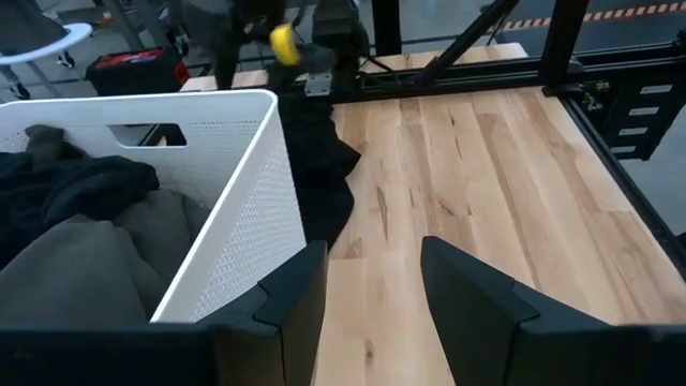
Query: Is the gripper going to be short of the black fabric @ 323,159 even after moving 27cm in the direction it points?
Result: Yes.
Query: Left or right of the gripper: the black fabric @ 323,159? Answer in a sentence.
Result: For alignment with the black fabric @ 323,159, the direction of travel is left.
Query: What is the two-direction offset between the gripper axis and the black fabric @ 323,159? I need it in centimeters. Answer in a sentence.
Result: The sideways and vertical offset from the gripper's axis to the black fabric @ 323,159 is 4.3cm to the left and 6.1cm down.
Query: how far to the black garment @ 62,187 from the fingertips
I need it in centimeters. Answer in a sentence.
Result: The gap from the gripper tips to the black garment @ 62,187 is around 26.9cm.
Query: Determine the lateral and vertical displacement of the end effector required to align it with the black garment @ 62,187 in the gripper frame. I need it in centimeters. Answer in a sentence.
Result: In the gripper's own frame, pointing the fingers straight at the black garment @ 62,187 calls for a shift of 22.3cm to the left and 2.6cm down.
